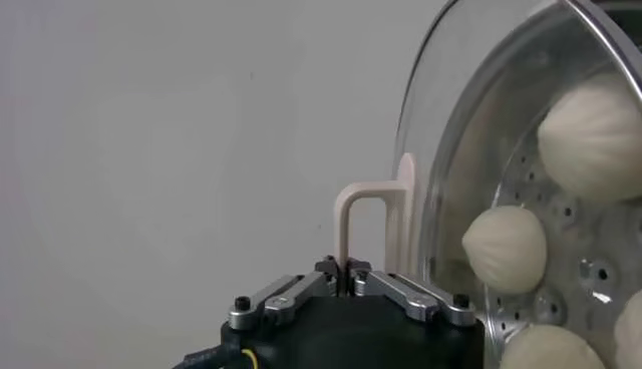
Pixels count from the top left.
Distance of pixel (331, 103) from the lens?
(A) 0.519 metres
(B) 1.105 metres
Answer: (A) 0.519 metres
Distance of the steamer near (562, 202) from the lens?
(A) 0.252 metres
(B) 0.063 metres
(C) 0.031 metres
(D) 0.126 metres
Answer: (A) 0.252 metres
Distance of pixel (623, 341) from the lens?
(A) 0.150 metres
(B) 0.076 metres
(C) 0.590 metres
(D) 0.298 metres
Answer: (A) 0.150 metres
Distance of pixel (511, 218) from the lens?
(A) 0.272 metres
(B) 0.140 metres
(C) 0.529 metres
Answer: (A) 0.272 metres
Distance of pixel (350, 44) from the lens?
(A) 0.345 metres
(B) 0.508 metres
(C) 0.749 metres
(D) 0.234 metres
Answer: (B) 0.508 metres
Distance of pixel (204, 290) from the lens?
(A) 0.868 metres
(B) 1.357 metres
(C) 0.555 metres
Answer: (C) 0.555 metres
